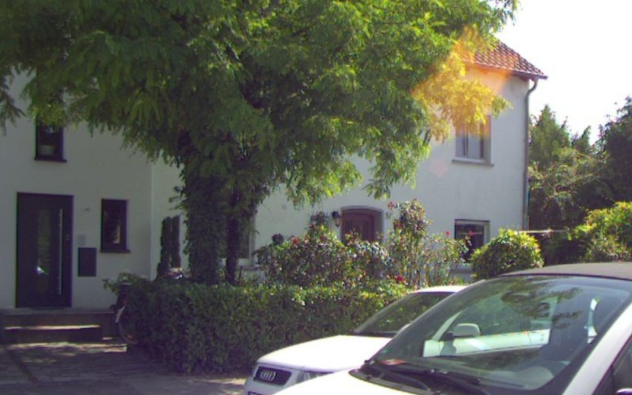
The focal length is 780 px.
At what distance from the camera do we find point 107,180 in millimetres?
15851

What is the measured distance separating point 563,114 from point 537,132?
213 cm

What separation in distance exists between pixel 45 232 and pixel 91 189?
1.18 metres

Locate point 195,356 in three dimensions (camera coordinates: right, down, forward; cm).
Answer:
(-161, 205, 1037)

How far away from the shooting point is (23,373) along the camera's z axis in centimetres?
874

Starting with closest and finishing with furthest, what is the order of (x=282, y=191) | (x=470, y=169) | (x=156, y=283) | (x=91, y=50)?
(x=91, y=50) → (x=156, y=283) → (x=282, y=191) → (x=470, y=169)

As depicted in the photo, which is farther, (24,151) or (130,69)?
(24,151)

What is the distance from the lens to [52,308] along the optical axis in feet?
45.3

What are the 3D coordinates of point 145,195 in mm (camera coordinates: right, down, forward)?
(-3491, -10, 16231)

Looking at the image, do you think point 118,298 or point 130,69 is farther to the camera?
point 118,298

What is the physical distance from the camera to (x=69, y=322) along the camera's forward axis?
13.7 metres

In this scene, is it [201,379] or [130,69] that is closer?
[201,379]

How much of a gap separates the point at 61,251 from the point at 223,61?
7447 millimetres

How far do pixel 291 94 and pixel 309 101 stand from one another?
1.61 metres

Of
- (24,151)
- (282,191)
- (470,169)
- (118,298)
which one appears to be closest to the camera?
(118,298)

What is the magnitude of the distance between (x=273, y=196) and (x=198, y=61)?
7729 mm

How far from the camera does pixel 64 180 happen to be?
15.7 metres

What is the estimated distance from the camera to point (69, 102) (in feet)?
45.5

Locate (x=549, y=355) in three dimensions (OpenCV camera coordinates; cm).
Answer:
(98, 64, 316)

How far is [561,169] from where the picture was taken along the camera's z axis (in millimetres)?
20998

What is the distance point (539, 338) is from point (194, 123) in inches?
335

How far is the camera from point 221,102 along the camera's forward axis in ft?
30.7

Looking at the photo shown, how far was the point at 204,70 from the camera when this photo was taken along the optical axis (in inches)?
408
